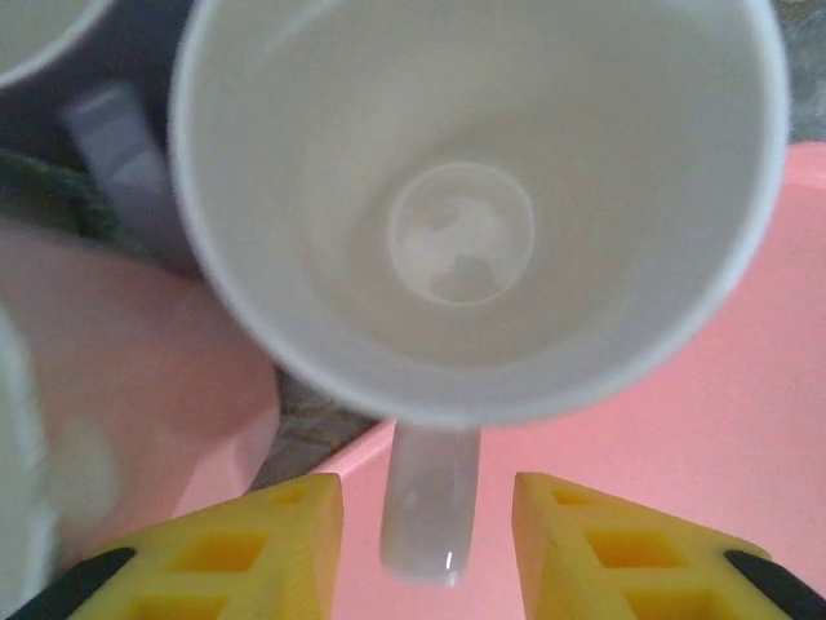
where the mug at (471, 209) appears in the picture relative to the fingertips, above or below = above
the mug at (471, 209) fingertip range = 85 mm
